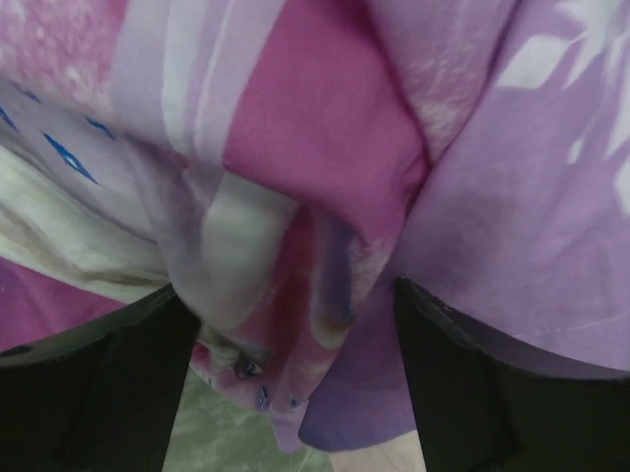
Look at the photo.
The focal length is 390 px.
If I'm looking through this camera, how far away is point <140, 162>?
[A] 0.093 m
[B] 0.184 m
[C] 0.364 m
[A]
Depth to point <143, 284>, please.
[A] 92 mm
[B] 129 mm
[B]
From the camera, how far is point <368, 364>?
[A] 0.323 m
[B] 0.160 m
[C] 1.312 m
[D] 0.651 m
[B]
